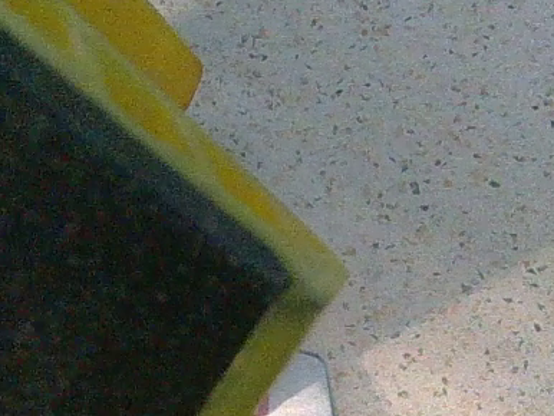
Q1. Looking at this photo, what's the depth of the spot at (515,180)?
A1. 20.8 centimeters

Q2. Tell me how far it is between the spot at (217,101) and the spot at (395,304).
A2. 9.8 centimeters

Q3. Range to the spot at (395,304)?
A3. 20.0 centimeters

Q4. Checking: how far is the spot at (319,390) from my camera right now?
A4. 19.3 centimeters

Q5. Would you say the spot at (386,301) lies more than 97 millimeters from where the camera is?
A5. yes

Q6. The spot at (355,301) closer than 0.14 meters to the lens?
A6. no

